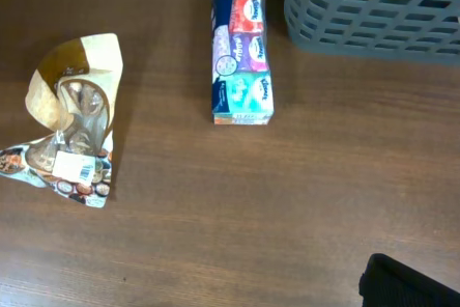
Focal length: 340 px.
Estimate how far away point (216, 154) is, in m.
0.45
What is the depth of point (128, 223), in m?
0.43
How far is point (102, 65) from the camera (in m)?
0.44
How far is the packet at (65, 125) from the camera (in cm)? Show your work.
Actual span ≈ 19.8 cm
Edges: (44, 187), (97, 35)
Span in the image = √((97 - 44)² + (187 - 35)²) = 161 px
Depth = focal length · actual span / span in the image = 340 · 19.8 / 161 = 41.8 cm
